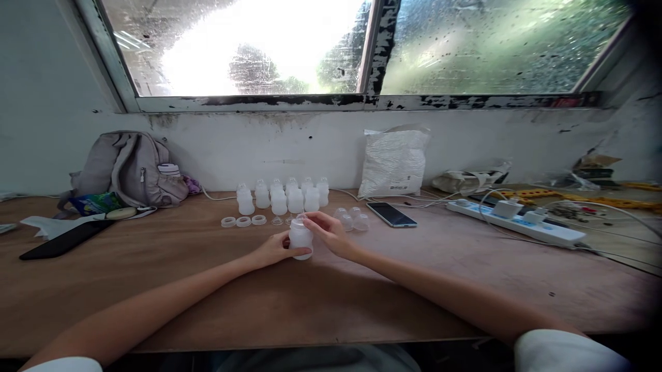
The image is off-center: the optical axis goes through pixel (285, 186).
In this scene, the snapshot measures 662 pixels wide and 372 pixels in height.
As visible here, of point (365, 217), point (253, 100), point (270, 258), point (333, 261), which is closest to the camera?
point (270, 258)

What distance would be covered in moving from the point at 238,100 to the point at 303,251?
0.698 metres

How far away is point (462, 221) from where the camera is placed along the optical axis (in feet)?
1.573

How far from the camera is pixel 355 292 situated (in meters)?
0.267

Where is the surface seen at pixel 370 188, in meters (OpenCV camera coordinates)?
(0.326, 0.011, 0.629)

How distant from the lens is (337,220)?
0.308 metres

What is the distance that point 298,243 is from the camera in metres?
0.323

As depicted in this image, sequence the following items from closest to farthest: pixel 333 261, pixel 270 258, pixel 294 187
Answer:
pixel 270 258 → pixel 333 261 → pixel 294 187

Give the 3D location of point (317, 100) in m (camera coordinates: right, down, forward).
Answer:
(0.119, -0.427, 0.613)

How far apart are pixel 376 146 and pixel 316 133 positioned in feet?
0.755

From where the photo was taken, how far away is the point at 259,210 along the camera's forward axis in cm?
56.3

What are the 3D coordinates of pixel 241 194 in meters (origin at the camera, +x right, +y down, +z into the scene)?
(-0.138, 0.031, 0.510)

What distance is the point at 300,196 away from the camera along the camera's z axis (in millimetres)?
529

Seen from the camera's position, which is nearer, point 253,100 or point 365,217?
point 365,217

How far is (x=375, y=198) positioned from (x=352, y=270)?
0.413 meters

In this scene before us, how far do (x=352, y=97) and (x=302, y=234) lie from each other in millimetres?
679

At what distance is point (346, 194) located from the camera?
0.686 m

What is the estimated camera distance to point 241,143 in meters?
0.664

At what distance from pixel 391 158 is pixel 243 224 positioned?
57.7cm

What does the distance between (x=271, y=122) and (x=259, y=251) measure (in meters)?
0.573

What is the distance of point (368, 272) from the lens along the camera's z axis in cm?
30.7

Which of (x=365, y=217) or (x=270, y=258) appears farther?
(x=365, y=217)

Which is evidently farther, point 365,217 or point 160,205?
point 160,205
